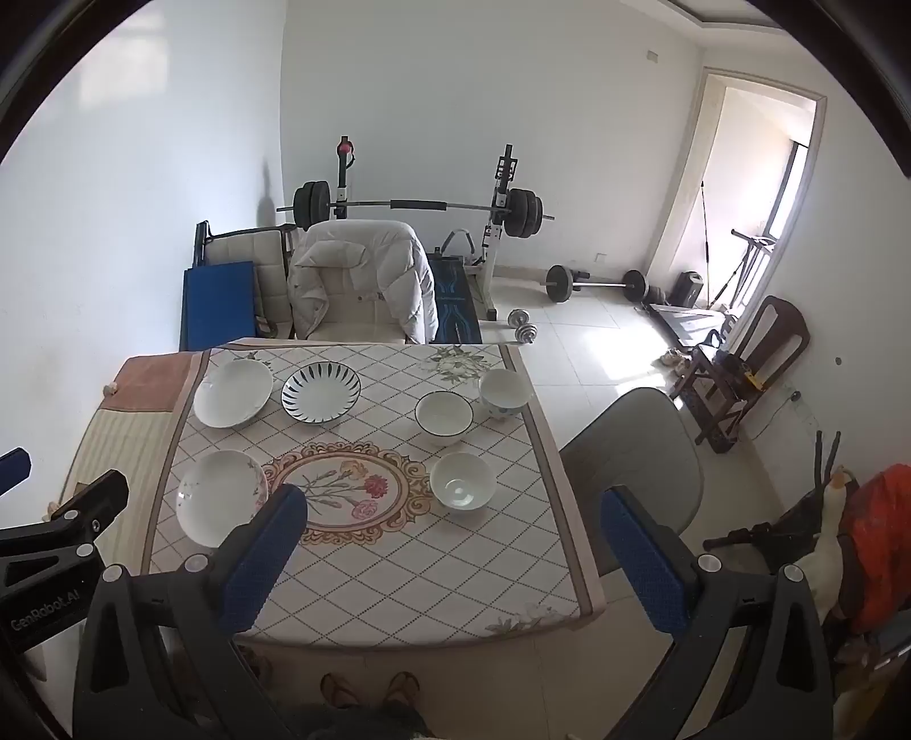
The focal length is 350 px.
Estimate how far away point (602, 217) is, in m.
2.373
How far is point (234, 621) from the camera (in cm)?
6.0
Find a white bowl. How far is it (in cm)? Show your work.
Location: (463, 481)
Edges: (430, 481), (496, 481)
Apparent size = 496 − 430 = 66 px
True size ≈ 11.5 cm
Distance = focal length × true size / apparent size = 350 × 11.5 / 66 = 61.0 cm
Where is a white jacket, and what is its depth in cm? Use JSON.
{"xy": [384, 258], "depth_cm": 122.5}
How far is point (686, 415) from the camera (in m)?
1.885
